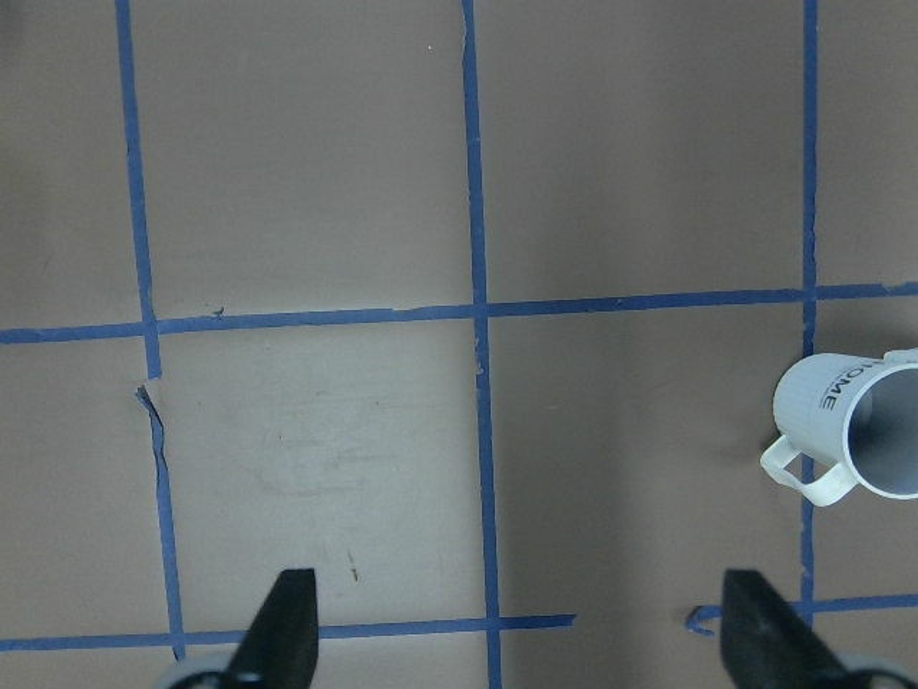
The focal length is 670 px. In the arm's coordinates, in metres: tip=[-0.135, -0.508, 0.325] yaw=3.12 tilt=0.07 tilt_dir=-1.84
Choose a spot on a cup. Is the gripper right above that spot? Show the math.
Cup: pixel (846, 409)
Spot straight below the gripper: (476, 404)
Error right in the image ≈ 0.219 m
Error up in the image ≈ 0.005 m
Image right, in the arm's axes = (cos(yaw), sin(yaw)) = (cos(3.12), sin(3.12)) = (-1.000, 0.022)
Image up, in the arm's axes = (-sin(yaw), cos(yaw)) = (-0.022, -1.000)
Move = error right · image right + error up · image up = 0.219 · (-1.000, 0.022) + 0.005 · (-0.022, -1.000) = (-0.219, 0.000) m
Goal = tip + move = (-0.135, -0.508) + (-0.219, 0.000) = (-0.354, -0.508) m
Length of the move = √((-0.219)² + 0.000²) = 0.219 m
Lined up (within 0.02 m)? 0.219 ≥ 0.02, so no
